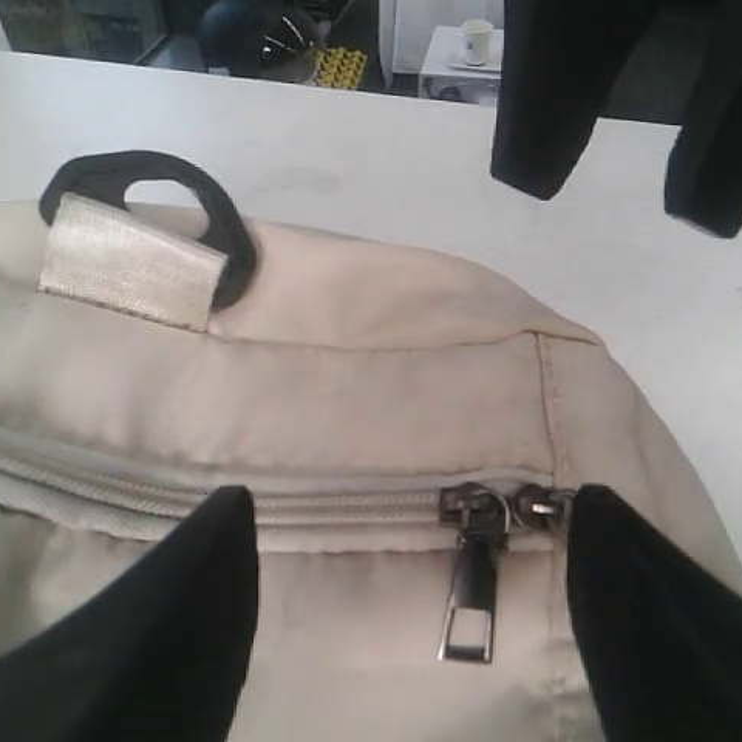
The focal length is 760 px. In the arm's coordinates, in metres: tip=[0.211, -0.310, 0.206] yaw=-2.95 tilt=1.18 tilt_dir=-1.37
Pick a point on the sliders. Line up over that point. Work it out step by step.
Sliders: at (473, 507)
Spot straight below the gripper: (419, 652)
Error right in the image ≈ 0.011 m
Error up in the image ≈ 0.022 m
Image right, in the arm's axes = (cos(yaw), sin(yaw)) = (cos(-2.95), sin(-2.95)) = (-0.982, -0.190)
Image up, in the arm's axes = (-sin(yaw), cos(yaw)) = (0.190, -0.982)
Move = error right × image right + error up × image up = 0.011 × (-0.982, -0.190) + 0.022 × (0.190, -0.982) = (-0.007, -0.024) m
Goal = tip + move = (0.211, -0.310) + (-0.007, -0.024) = (0.204, -0.334) m
Distance to move = √((-0.007)² + (-0.024)²) = 0.025 m
Lined up to begin with (within 0.02 m)? 0.025 ≥ 0.02, so no
